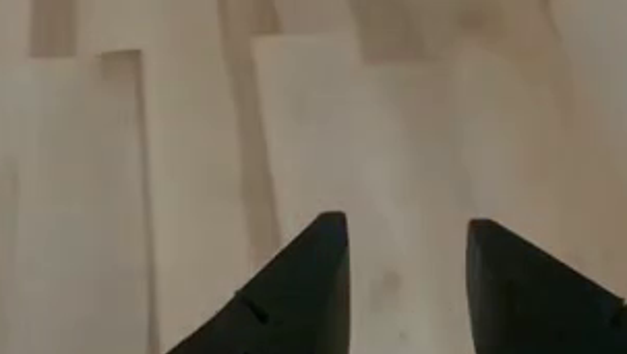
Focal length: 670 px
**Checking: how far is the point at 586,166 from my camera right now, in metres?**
about 0.256 m

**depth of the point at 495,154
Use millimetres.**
about 256 mm

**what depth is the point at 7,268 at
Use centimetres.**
about 22.7 cm

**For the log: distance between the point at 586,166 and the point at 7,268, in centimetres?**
about 21.1 cm

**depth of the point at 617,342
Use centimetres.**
about 6.6 cm

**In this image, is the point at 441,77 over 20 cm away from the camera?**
yep

